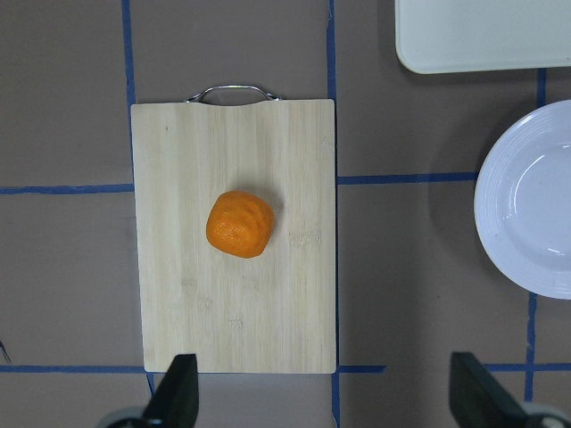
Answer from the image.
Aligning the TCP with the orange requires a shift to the left.
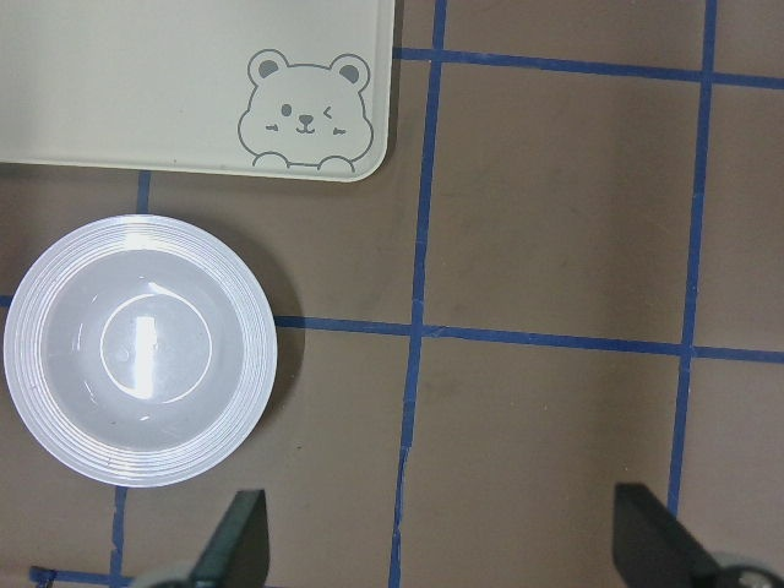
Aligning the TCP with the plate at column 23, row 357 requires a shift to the left.
